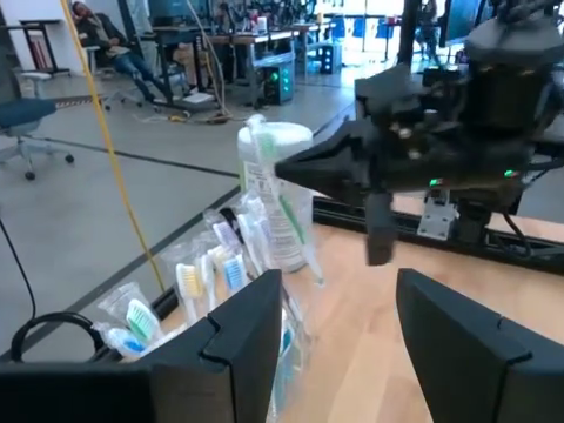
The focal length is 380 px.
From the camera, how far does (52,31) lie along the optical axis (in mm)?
5411

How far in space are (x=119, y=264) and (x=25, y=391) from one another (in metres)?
2.176

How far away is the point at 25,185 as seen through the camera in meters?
2.972

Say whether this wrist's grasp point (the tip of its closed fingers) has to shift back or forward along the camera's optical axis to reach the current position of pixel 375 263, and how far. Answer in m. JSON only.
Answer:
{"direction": "forward", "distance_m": 0.183}

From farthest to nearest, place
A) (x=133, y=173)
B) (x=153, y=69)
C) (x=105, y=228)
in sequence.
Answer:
(x=153, y=69)
(x=133, y=173)
(x=105, y=228)

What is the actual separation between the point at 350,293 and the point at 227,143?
326.4cm

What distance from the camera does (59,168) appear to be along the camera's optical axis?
127.55 inches

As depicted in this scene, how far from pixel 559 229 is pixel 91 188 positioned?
9.629 feet

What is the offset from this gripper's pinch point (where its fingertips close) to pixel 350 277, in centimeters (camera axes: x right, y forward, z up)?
(9.0, 46.9, -8.1)

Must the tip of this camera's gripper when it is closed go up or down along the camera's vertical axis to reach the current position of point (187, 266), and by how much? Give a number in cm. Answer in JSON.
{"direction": "down", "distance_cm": 2.4}

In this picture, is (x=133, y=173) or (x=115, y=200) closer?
(x=115, y=200)

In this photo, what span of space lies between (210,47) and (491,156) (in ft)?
15.151

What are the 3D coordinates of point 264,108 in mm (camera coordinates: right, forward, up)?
(-199, 4644, 1245)

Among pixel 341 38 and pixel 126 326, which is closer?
pixel 126 326

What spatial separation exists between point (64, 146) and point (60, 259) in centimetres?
203.6

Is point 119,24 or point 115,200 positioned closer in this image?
point 115,200

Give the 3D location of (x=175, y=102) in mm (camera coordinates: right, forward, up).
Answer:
(-1236, 4529, 1271)

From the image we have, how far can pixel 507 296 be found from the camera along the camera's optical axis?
1.718ft

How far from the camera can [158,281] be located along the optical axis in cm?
190.1

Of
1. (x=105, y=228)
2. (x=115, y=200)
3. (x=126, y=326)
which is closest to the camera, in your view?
(x=126, y=326)

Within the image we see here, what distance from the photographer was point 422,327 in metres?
0.086

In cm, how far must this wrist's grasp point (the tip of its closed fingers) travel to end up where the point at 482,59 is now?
22.1

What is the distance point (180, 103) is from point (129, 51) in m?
0.960

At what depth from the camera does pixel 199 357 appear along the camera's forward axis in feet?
0.197

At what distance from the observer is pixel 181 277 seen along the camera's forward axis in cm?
31.2

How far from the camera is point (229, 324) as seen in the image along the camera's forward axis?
72 mm

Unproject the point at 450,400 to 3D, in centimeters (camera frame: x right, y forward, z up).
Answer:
(3.4, 7.4, -3.8)
